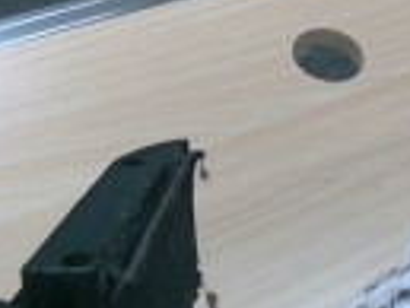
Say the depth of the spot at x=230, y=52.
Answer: 45.2 cm, roughly.
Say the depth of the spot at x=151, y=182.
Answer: 8.9 cm, roughly.
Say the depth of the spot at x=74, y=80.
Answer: 43.3 cm, roughly.
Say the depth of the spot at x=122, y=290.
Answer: 7.4 cm, roughly.
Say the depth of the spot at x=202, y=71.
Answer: 44.2 cm, roughly.
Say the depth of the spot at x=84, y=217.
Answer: 8.1 cm, roughly.
